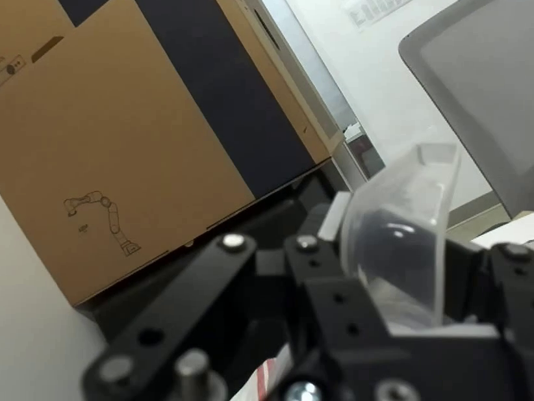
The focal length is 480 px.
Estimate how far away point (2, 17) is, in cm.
122.1
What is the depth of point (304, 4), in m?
3.570
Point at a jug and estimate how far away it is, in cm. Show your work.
Location: (398, 258)
Endpoints: (341, 227), (445, 237)
Span in pixels = sqrt((445 - 341)**2 + (237 - 227)**2) = 104 px
True span ~ 3.0 cm
Distance from the camera = focal length * true span / span in pixels = 480 * 3.0 / 104 = 13.8 cm
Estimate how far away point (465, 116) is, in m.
1.088
